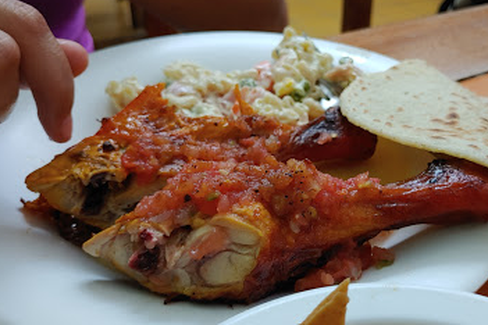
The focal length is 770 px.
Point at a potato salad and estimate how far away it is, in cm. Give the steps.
Position in the image: (256, 84)
Endpoints: (109, 95), (359, 72)
Size in pixels = √((359 − 109)² + (95 − 72)²) = 251 px
True size ≈ 12.0 cm
Depth = focal length × true size / size in pixels = 770 × 12.0 / 251 = 36.8 cm
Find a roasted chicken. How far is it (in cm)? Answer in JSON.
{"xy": [275, 222], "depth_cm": 25.2}
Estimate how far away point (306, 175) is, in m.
0.26
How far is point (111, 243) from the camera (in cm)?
24.7
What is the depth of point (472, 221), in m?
0.27
